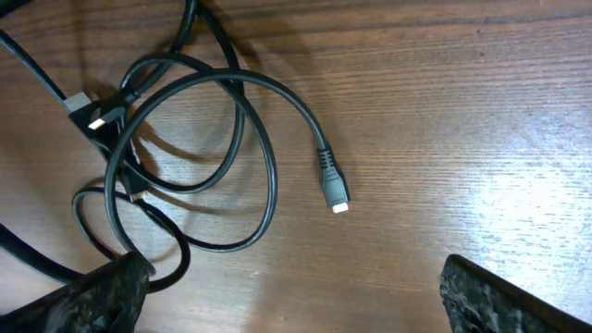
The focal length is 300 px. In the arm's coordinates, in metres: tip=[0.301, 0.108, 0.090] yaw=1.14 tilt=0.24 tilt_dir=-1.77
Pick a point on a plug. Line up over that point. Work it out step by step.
Plug: at (334, 189)
Spot straight below the gripper: (331, 151)
Offset right in the image ≈ 0.004 m
Offset up in the image ≈ -0.022 m
Image right, in the arm's axes = (cos(yaw), sin(yaw)) = (cos(1.14), sin(1.14)) = (0.418, 0.909)
Image up, in the arm's axes = (-sin(yaw), cos(yaw)) = (-0.909, 0.418)
Move = offset right × image right + offset up × image up = 0.004 × (0.418, 0.909) + (-0.022) × (-0.909, 0.418) = (0.022, -0.006) m
Target = tip + move = (0.301, 0.108) + (0.022, -0.006) = (0.323, 0.102) m
Length of the move = √(0.022² + (-0.006)²) = 0.023 m
Lined up already (within 0.02 m)? 0.023 ≥ 0.02, so no
